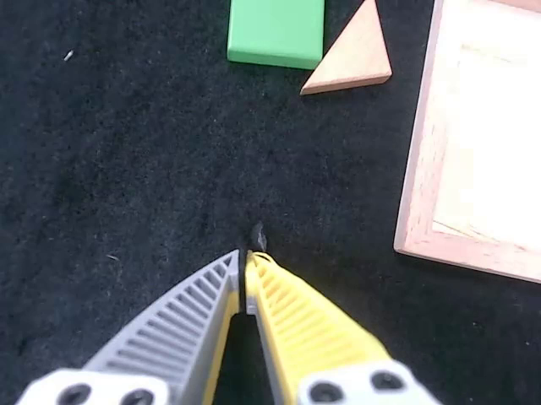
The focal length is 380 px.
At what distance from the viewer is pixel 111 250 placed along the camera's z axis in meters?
0.135

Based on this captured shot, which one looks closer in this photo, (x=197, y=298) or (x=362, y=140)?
(x=197, y=298)

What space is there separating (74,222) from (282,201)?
2.90 inches

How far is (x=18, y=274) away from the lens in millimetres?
132

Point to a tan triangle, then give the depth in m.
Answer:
(351, 61), 0.142 m

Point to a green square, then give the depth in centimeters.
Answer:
(276, 32), 13.9 centimeters

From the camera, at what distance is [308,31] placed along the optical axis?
141 millimetres

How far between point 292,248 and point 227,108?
0.188 ft

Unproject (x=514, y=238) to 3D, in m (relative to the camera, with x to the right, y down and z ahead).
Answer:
(0.094, 0.015, 0.144)

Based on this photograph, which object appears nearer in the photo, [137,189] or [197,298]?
[197,298]

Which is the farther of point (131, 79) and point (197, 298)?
point (131, 79)

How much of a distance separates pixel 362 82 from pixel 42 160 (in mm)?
119

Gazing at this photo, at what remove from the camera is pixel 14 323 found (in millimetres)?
130

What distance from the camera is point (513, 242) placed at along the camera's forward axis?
5.67 inches

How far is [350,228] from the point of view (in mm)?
142

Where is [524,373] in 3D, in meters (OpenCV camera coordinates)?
(0.097, 0.065, 0.141)

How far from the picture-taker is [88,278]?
0.437 ft

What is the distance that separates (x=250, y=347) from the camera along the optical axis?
0.440 ft

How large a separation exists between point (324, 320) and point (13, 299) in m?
0.106
